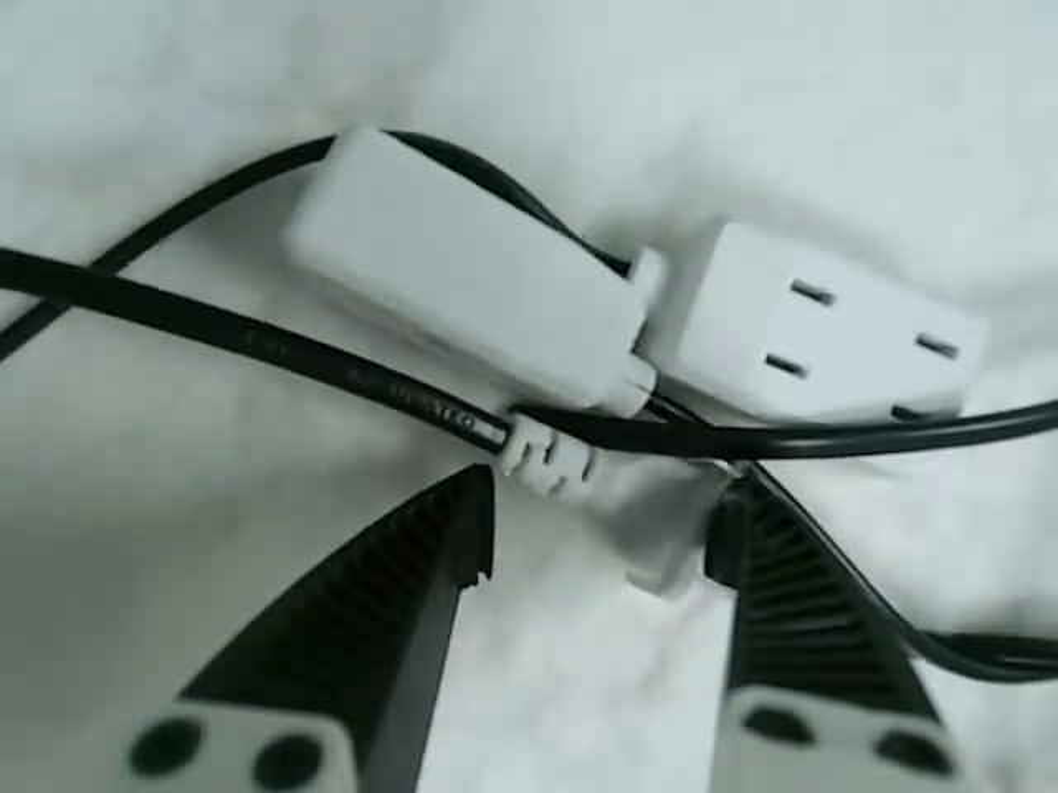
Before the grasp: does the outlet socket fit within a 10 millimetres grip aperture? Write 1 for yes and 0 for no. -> 0
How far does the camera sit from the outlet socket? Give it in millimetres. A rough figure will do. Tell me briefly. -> Maybe 115 millimetres.
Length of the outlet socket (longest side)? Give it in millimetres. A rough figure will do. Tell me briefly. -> About 49 millimetres.
